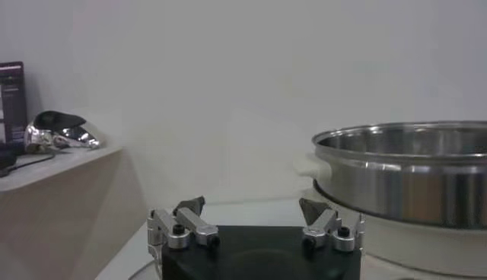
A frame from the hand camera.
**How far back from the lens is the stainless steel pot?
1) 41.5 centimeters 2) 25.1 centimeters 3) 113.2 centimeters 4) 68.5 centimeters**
2)

